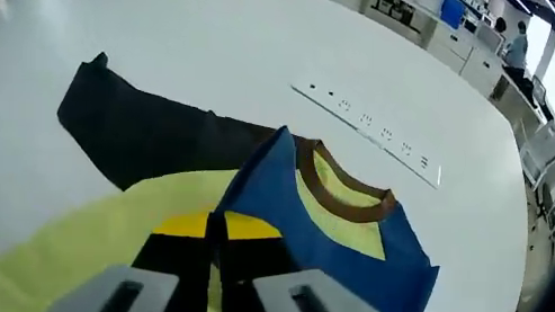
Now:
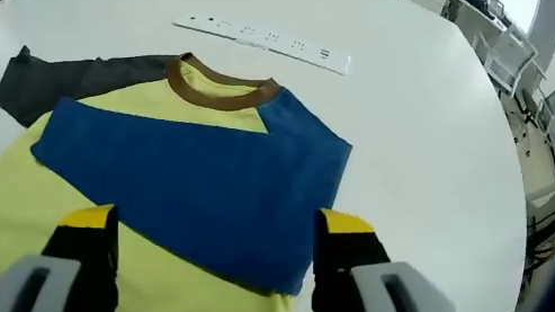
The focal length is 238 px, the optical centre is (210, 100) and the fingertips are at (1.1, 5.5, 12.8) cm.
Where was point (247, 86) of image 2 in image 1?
[371, 195]
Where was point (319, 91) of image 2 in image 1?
[418, 203]
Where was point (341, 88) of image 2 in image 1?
[434, 202]
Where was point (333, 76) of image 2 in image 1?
[429, 188]
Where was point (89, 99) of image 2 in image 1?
[212, 174]
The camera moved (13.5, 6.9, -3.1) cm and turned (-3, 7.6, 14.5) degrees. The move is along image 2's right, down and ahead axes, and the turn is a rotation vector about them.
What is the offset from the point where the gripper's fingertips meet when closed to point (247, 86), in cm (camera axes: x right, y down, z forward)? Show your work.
Match in image 1: (371, 195)
Lens distortion: too large to triangulate
Estimated depth ≈ 27.2 cm
Right of the camera = (x − centre x) × depth / focal length = (247 − 210) × 27.2 / 238 = 4.2 cm
Down from the camera = (y − centre y) × depth / focal length = (86 − 100) × 27.2 / 238 = -1.6 cm
Offset = (right, down, depth) − fingertips = (4.2, -1.6, 27.2) − (1.1, 5.5, 12.8) = (3.1, -7.1, 14.4) cm
If I closed now, would that point be between the fingertips? no
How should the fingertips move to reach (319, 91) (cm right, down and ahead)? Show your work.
Match in image 1: (418, 203)
Lens distortion: too large to triangulate
Estimated depth ≈ 26.8 cm
Right of the camera ≈ 13.2 cm
Down from the camera ≈ -1.1 cm
Offset = (right, down, depth) − fingertips = (13.2, -1.1, 26.8) − (1.1, 5.5, 12.8) = (12.1, -6.6, 14.0) cm
If I closed now, would that point be between the fingertips? no
